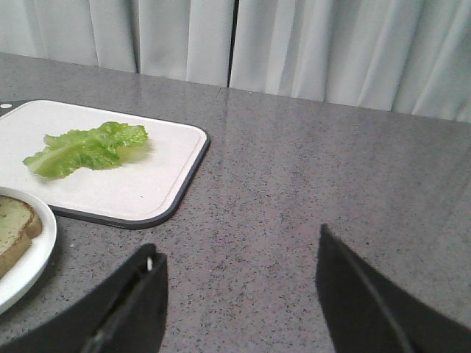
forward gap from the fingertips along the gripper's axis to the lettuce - 351 millimetres.
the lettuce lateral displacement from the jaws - Left: 193 millimetres.
